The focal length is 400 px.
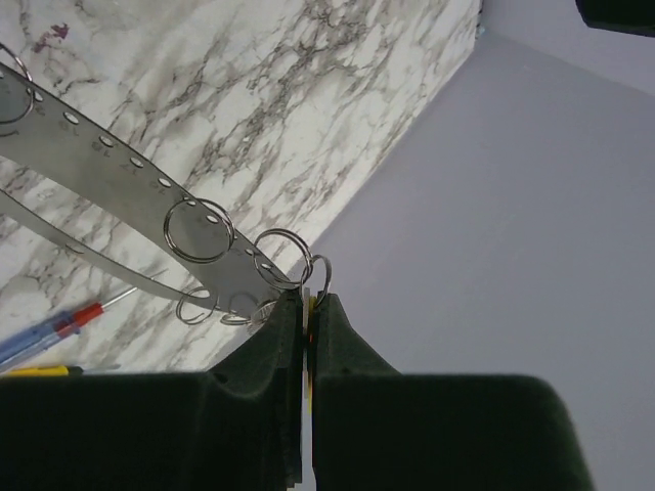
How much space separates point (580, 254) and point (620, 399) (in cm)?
20.7

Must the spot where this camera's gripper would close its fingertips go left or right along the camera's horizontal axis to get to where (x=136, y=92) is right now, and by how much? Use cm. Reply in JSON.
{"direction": "left", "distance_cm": 14.1}

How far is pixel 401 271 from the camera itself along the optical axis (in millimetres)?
665

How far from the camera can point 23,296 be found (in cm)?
32.6

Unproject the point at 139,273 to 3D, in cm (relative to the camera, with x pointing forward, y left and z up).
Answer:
(41.5, 19.8, -2.6)

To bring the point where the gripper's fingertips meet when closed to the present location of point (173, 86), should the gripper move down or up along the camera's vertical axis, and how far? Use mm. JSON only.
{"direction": "up", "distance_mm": 150}

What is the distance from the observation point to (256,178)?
1.554 feet

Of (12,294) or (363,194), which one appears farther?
(363,194)

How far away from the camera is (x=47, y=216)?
303 millimetres

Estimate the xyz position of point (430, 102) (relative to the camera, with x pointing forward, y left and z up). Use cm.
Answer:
(74.2, -18.5, 27.1)

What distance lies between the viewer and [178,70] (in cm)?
31.6

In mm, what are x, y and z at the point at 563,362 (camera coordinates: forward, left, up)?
(560, -328, -161)

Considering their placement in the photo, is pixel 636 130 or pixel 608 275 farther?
pixel 636 130

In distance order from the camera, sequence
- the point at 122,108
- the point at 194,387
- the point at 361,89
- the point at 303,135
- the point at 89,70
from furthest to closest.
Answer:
the point at 361,89
the point at 303,135
the point at 122,108
the point at 89,70
the point at 194,387

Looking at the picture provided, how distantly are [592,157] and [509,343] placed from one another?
337 mm

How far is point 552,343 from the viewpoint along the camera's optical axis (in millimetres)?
573

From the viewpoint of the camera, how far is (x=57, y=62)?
0.249 metres

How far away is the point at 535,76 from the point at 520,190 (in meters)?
0.232

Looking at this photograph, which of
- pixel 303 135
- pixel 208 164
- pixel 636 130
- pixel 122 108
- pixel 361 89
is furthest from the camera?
pixel 636 130

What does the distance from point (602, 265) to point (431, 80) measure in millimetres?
402

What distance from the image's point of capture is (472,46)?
0.741 meters

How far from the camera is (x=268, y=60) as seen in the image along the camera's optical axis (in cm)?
38.2

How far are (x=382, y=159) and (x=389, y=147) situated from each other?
0.076 ft

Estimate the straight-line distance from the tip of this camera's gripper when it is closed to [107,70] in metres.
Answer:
0.242

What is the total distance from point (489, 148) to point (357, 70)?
0.316 m

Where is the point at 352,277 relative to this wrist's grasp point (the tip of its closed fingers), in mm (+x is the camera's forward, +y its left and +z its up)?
(534, -43, -30)
